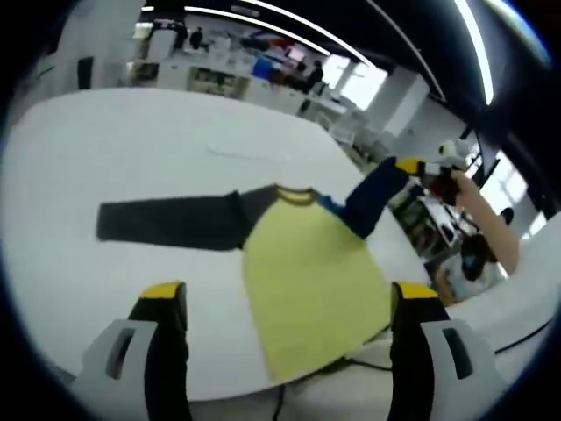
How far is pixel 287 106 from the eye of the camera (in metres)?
2.29

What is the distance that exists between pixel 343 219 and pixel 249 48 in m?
6.09

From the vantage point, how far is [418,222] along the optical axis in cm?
146.4

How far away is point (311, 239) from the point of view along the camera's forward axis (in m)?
0.43

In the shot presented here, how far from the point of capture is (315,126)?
1.16 metres

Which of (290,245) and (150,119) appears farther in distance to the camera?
(150,119)

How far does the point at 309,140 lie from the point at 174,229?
0.79 meters

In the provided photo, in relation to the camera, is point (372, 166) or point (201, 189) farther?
point (372, 166)

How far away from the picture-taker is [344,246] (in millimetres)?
467

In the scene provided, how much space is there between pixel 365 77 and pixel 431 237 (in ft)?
19.05

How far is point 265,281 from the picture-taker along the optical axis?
31.1 centimetres

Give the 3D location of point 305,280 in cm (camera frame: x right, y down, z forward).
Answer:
(3.5, 14.8, 34.8)

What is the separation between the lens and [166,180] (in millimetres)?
359

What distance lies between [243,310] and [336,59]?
25.927 feet

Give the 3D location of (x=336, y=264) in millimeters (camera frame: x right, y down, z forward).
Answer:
(113, 138, 411)

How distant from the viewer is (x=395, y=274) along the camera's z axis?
479 millimetres

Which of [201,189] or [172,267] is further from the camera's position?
[201,189]

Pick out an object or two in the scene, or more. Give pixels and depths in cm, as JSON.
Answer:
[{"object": "table", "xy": [131, 149], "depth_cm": 36.0}, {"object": "whole raglan shirt", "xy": [307, 272], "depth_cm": 36.3}]
